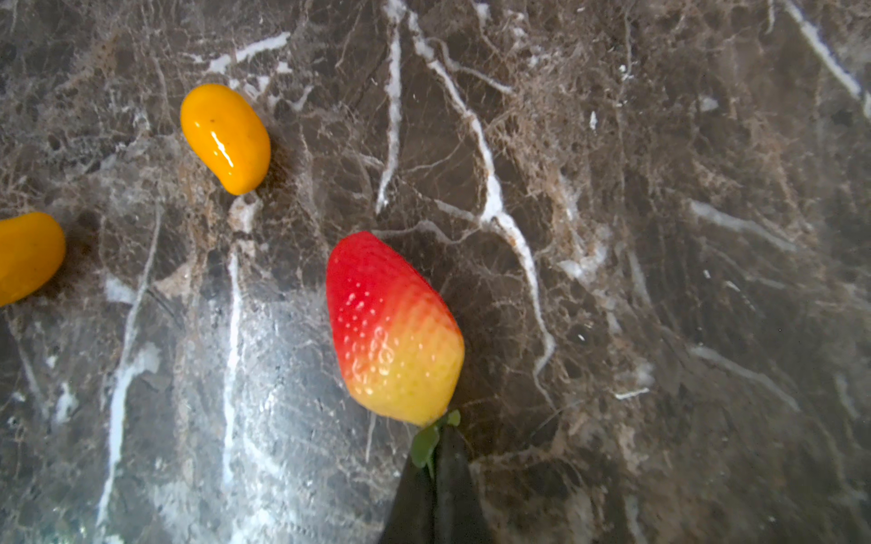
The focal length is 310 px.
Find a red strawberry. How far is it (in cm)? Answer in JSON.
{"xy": [397, 338], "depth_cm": 8.7}
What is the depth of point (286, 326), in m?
0.12
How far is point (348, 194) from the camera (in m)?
0.13
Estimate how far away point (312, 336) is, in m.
0.12
